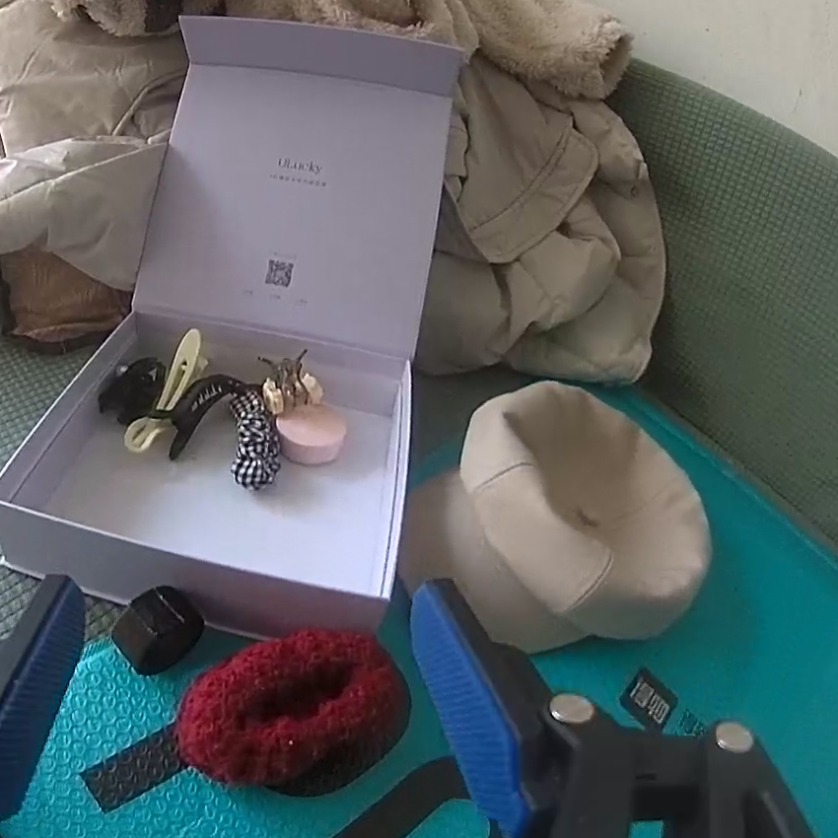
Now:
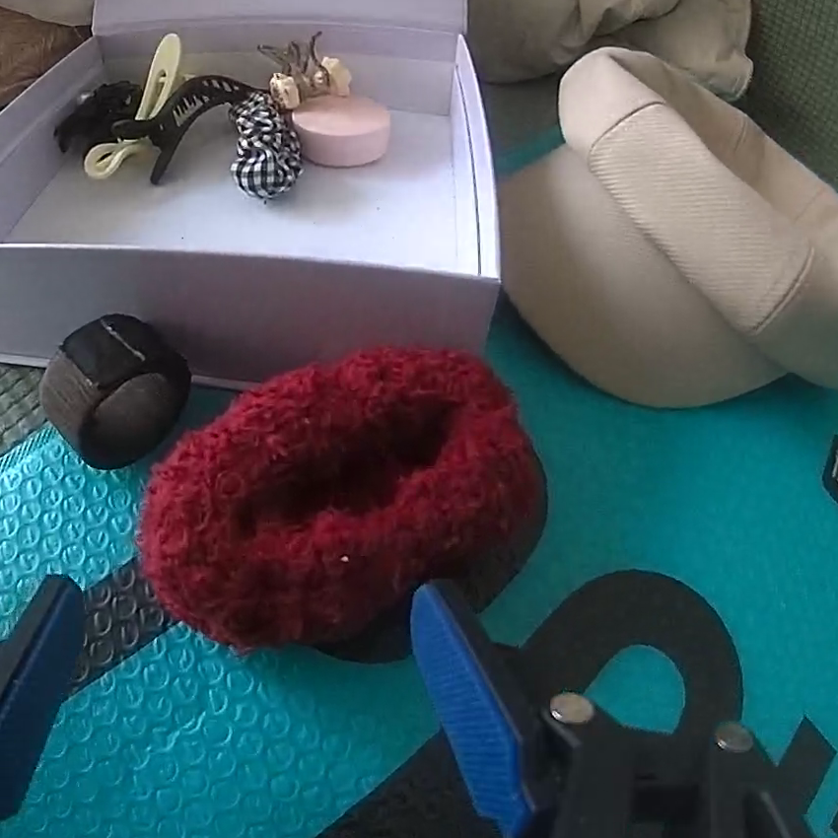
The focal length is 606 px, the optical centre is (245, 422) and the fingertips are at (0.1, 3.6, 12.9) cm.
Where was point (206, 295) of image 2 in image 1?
[212, 580]
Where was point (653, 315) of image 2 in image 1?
[501, 600]
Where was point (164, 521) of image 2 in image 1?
[199, 717]
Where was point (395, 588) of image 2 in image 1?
[314, 758]
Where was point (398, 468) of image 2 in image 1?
[320, 698]
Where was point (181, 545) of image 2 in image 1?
[209, 730]
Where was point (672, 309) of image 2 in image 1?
[513, 598]
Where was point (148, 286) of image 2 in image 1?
[178, 569]
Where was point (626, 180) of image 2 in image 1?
[490, 519]
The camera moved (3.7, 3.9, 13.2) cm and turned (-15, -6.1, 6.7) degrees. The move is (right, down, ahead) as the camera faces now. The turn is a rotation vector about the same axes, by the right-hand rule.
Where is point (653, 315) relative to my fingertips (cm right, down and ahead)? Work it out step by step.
In image 1: (501, 600)
Lens distortion: too large to triangulate
Estimated depth ~ 18.0 cm
Right of the camera ~ 14.7 cm
Down from the camera ~ -3.8 cm
From the fingertips = (right, down, depth) - fingertips = (14.7, -3.8, 18.0) - (0.1, 3.6, 12.9) = (14.6, -7.4, 5.1) cm
Would the fingertips close on that exact spot? no
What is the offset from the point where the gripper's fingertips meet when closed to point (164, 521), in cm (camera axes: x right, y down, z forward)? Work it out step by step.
In image 1: (199, 717)
Lens distortion: large, but it has little effect on this depth
With the camera's turn undone = (199, 717) rotated by (15, 6.1, -6.7) degrees = (288, 539)
Disparity in x = 288 - 164 = 124 px
Pixels from centre = 288 - 245 = 43 px
Depth = (focal length * move right - pixels from centre * move ahead) / disparity = (606 * 3.7 - 43 * 13.2) / 124 = (2242.2 - 567.6) / 124 = 1674.6 / 124 = 13.5 cm
Right of the camera = (x - centre x) * depth / focal length = (164 - 245) * 13.5 / 606 = -1.8 cm
Down from the camera = (y - centre y) * depth / focal length = (521 - 422) * 13.5 / 606 = 2.2 cm
From the fingertips = (right, down, depth) - fingertips = (-1.8, 2.2, 13.5) - (0.1, 3.6, 12.9) = (-1.9, -1.4, 0.6) cm
Would the fingertips close on that exact spot? maybe
